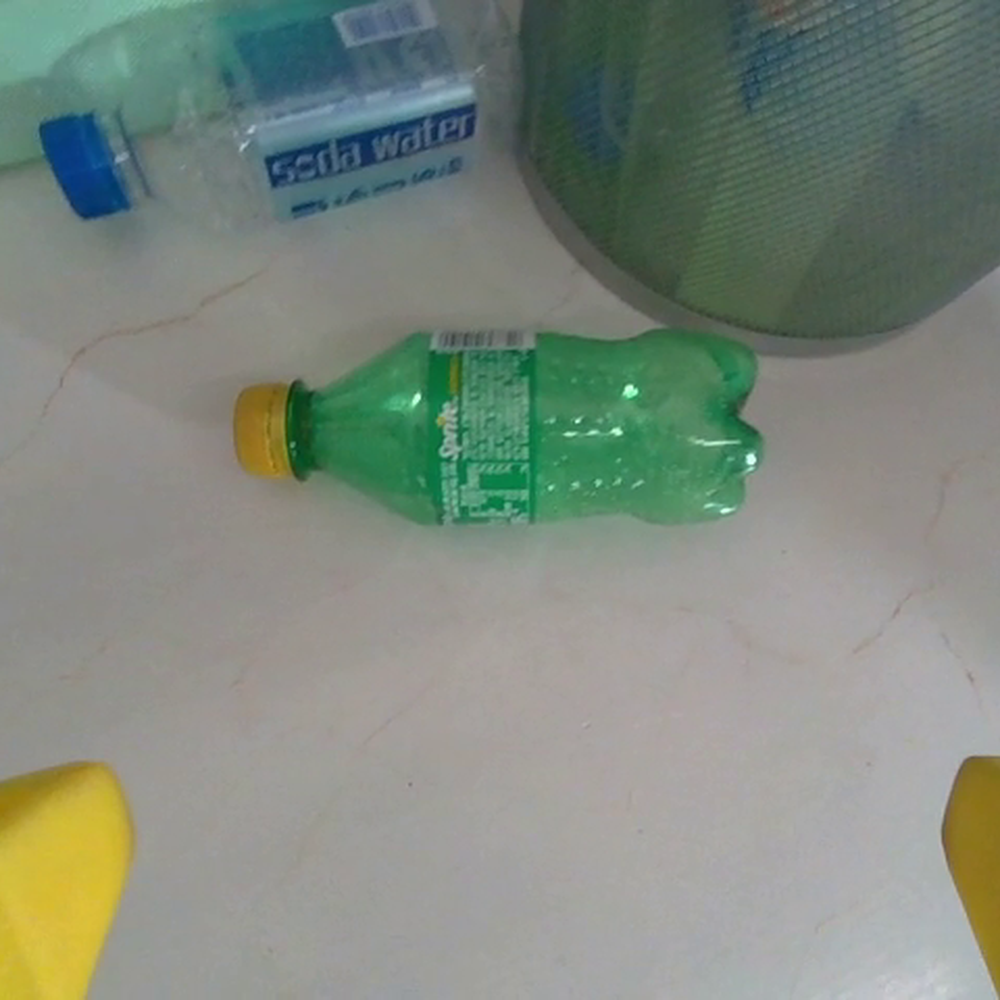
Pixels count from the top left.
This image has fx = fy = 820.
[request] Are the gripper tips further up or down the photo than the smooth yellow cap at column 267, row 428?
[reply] Down
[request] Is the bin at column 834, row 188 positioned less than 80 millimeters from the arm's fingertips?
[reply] Nope
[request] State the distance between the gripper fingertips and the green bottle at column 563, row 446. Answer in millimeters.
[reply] 152 millimeters
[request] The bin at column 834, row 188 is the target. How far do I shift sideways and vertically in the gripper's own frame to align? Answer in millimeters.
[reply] Right 84 millimeters and up 52 millimeters
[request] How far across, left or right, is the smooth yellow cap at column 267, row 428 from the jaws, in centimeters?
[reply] Left 8.1 centimeters
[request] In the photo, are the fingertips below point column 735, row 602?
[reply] Yep
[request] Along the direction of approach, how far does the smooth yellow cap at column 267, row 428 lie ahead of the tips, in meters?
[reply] 0.166 meters
